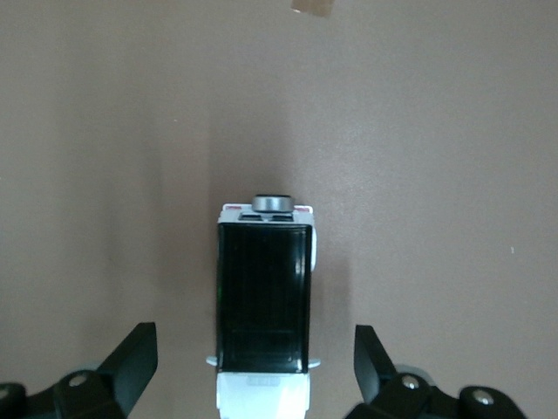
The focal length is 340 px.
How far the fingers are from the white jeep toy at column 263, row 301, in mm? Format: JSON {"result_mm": 19}
